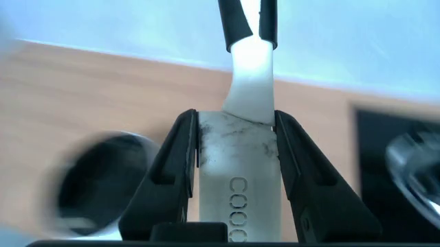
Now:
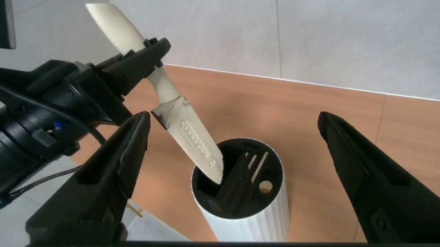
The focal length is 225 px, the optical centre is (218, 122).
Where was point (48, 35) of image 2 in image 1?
out of view
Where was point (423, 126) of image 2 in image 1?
[302, 106]
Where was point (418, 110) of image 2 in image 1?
[298, 91]
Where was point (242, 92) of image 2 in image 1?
[138, 79]
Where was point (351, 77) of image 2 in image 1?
hidden
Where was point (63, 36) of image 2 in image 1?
out of view
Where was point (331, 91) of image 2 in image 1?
[227, 75]
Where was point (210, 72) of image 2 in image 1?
[102, 56]
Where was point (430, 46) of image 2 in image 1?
[301, 32]
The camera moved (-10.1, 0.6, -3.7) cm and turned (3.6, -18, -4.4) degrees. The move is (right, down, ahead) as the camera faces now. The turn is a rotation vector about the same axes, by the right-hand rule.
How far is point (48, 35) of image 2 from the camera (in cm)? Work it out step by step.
In image 1: out of view, so can't triangulate
Depth by eye: about 85.6 cm
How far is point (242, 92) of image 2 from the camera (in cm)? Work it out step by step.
In image 1: (138, 79)
Lens distortion: small
Corrected for the turn = (138, 79) rotated by (-3.6, 18, 4.4) degrees = (215, 93)
Disparity in x = 215 - 242 = -27 px
Pixels from centre = 215 - 218 = -3 px
Depth = (focal length * move right - pixels from centre * move ahead) / disparity = (225 * (-10.1) - (-3) * (-3.7)) / (-27) = (-2272.5 - 11.1) / (-27) = -2283.6 / (-27) = 84.6 cm
